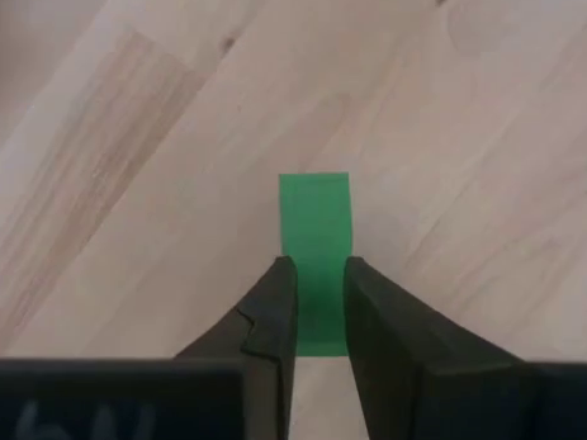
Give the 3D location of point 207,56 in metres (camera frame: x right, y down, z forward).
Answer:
(-0.030, -0.058, 0.143)

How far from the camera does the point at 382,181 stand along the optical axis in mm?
143

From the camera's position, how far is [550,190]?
5.64 inches

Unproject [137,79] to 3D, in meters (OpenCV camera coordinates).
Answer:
(-0.055, -0.050, 0.143)

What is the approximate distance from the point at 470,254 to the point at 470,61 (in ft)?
0.22

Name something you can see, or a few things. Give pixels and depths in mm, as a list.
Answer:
- small flat green block [315,213]: 113 mm

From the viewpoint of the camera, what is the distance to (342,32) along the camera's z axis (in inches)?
5.64

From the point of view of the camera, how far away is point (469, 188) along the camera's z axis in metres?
0.14

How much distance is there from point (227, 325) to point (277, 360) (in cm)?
1.2

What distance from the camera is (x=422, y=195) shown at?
0.469 ft

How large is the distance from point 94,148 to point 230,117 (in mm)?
50

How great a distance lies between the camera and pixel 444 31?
5.65 inches

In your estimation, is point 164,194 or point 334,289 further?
point 164,194

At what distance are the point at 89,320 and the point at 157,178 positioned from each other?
56mm

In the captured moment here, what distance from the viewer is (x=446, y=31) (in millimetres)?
144

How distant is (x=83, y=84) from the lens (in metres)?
0.14

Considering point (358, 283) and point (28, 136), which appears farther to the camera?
point (28, 136)

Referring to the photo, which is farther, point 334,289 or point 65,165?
point 65,165
